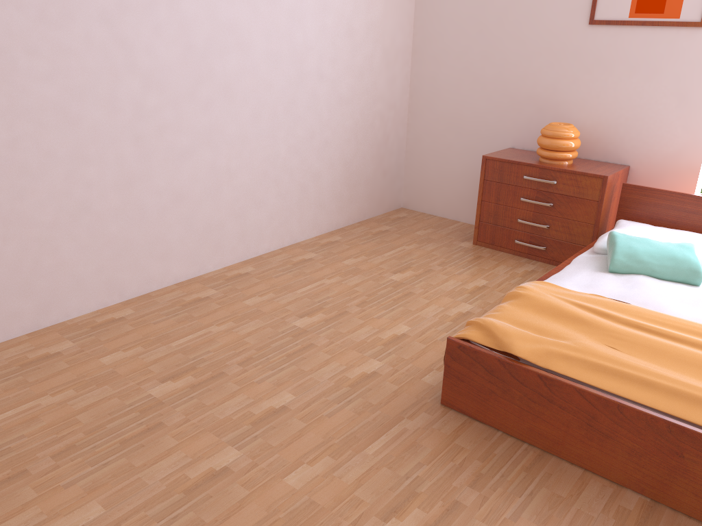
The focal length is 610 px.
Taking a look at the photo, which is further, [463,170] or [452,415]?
[463,170]

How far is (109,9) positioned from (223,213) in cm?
123

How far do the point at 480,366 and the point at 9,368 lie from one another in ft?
6.34

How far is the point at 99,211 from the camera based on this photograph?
2.95 metres

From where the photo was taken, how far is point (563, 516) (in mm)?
1859

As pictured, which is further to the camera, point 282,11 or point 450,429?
point 282,11

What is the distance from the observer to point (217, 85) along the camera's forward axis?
3.30 metres

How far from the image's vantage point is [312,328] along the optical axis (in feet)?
9.73

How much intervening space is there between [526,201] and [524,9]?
1269 millimetres

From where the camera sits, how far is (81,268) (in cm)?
296

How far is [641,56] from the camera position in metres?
3.61

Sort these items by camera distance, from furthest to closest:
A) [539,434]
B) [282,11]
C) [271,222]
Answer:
[271,222] > [282,11] > [539,434]

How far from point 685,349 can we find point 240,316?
1.96 meters

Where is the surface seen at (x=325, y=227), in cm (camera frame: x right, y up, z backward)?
(-18, 25, -432)

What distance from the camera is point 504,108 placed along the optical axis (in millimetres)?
4244

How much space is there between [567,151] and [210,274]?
2.31 metres

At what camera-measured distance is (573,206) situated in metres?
3.70

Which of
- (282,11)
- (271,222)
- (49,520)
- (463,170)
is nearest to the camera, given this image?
(49,520)

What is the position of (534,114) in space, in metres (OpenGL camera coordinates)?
(1.24, 1.01, -4.12)

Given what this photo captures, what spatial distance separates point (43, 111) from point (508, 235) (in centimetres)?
279

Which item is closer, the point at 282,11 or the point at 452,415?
the point at 452,415

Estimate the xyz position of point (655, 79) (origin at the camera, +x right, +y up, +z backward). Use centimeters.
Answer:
(180, 109, -360)

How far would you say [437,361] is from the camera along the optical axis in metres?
2.71
